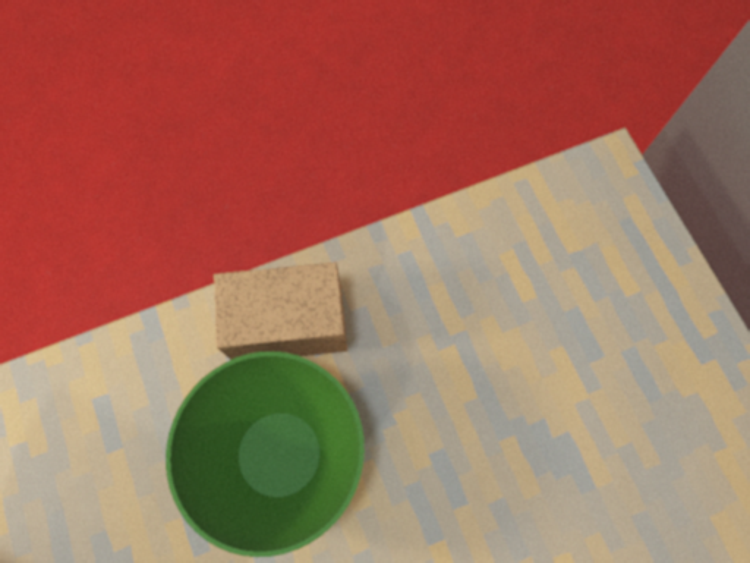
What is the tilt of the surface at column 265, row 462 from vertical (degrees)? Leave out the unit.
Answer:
90
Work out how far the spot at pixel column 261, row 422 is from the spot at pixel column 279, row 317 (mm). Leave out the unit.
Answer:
100
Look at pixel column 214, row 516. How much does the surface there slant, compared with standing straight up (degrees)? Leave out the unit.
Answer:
24
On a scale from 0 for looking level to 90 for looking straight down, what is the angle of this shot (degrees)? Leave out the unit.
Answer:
72
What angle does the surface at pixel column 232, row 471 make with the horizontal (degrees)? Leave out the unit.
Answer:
54
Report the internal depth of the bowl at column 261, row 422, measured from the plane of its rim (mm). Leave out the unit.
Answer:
70
